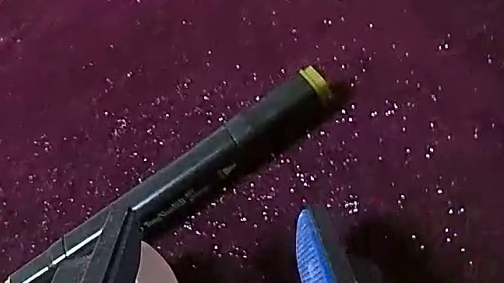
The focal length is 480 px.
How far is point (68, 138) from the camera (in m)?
0.23
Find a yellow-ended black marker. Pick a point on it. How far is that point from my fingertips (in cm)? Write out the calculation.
Where the fingertips would meet: pixel (215, 233), depth ≈ 12.9 cm
Yellow-ended black marker: pixel (301, 102), depth ≈ 15.7 cm
Ahead = object depth − fingertip depth = 15.7 − 12.9 = 2.8 cm
Right of the fingertips ≈ 2.9 cm
Down from the fingertips ≈ -3.6 cm
Straight-line distance = √(ahead² + right² + down²) = √(2.8² + 2.9² + (-3.6)²) = 5.4 cm
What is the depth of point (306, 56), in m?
0.18
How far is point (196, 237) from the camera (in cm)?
15.7
